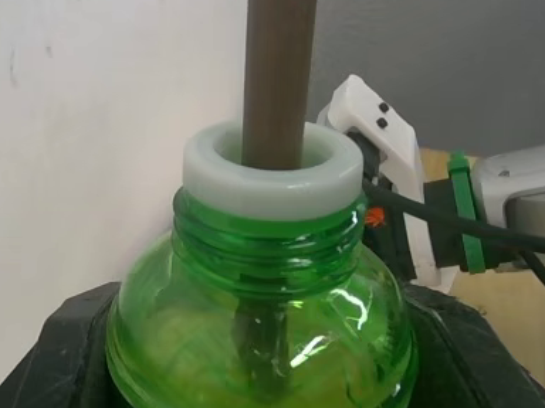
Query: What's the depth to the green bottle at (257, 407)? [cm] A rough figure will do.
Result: 7
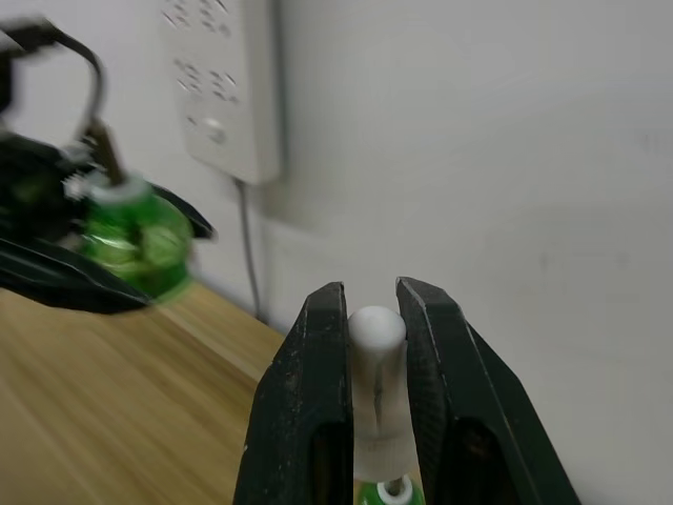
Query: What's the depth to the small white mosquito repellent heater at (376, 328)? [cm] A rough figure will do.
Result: 9
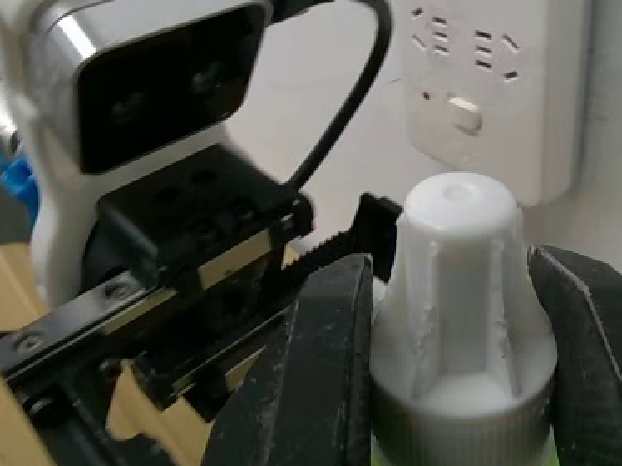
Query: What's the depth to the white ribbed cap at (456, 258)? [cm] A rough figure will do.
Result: 8
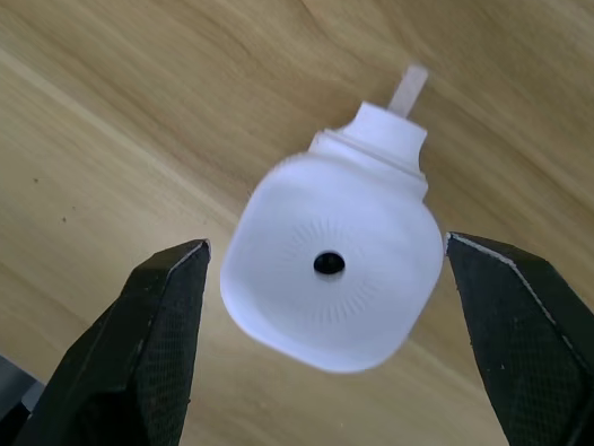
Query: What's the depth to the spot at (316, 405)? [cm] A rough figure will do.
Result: 16
